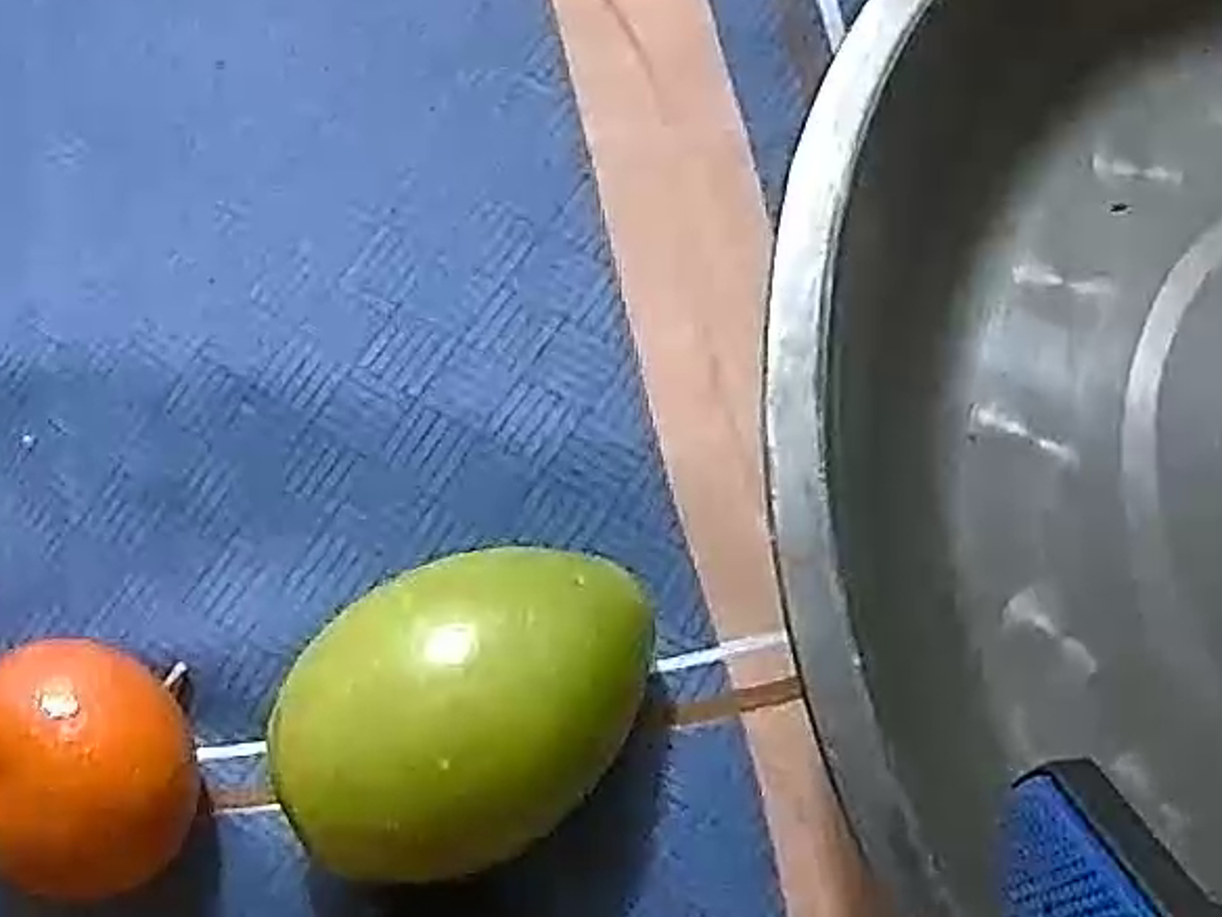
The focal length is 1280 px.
To slide the orange at pixel (72, 742) toward the centre of the photo, which side of it should I push, right or left?
A. right
B. left
Answer: B. left
Would a robot be mistaken if it reported that the orange at pixel (72, 742) appears right of the small green fruit at pixel (444, 723) in the camera image?
A. yes
B. no
Answer: A. yes
